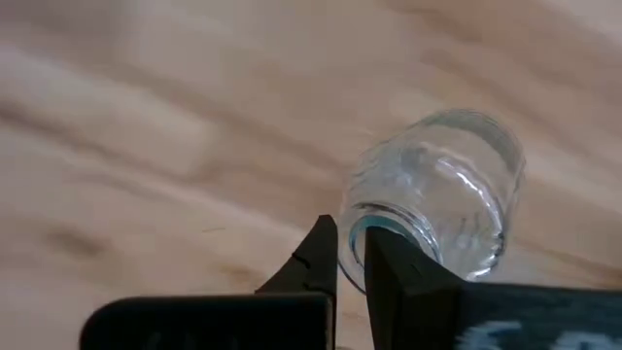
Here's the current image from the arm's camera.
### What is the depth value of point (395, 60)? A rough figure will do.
158mm.

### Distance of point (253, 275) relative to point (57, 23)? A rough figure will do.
173mm.

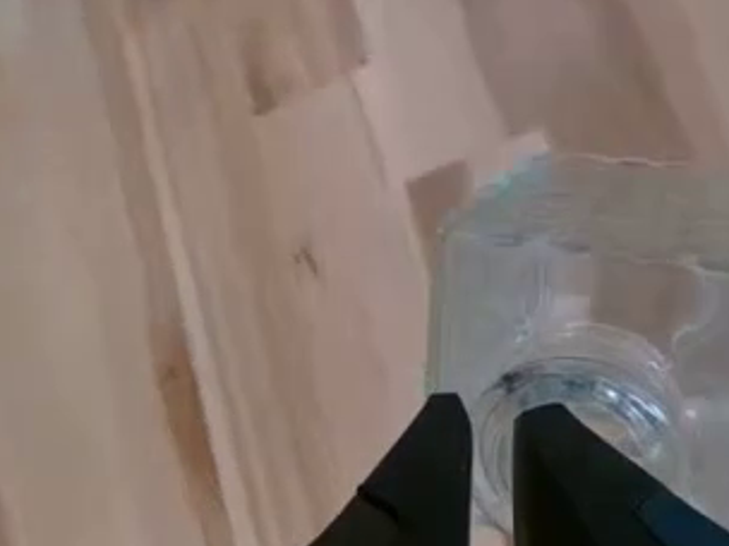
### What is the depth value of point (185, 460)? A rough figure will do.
259mm.

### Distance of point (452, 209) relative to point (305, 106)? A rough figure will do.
62mm.

